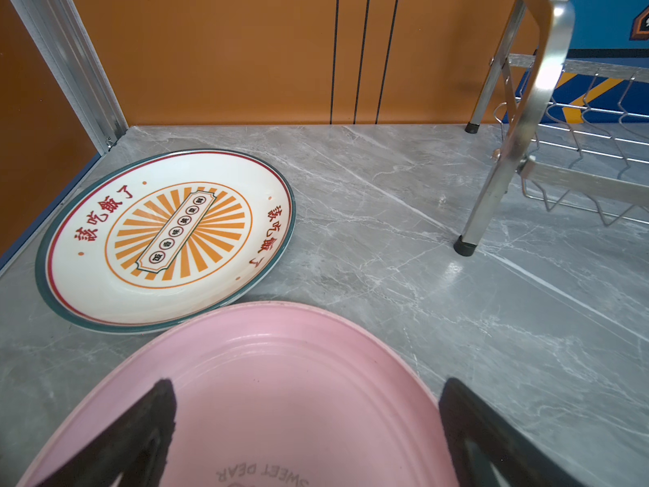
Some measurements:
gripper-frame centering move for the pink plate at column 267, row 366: 2.5 cm to the left and 5.6 cm down
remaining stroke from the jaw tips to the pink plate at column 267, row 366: 5.9 cm
